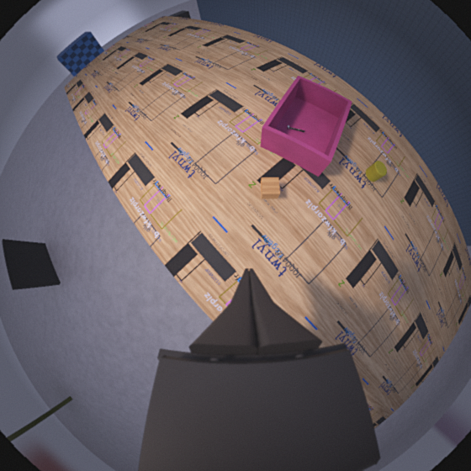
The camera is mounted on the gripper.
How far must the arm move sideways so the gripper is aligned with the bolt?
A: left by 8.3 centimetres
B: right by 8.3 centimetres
B
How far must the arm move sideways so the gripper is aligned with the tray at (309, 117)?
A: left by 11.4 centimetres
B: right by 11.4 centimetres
B
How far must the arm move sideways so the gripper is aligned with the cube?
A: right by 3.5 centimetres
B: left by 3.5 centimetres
A
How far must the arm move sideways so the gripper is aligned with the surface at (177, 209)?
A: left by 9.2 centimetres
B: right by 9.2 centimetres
A
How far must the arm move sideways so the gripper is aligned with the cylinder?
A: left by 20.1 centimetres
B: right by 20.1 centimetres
B
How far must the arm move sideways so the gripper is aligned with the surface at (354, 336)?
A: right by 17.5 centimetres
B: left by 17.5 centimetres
A
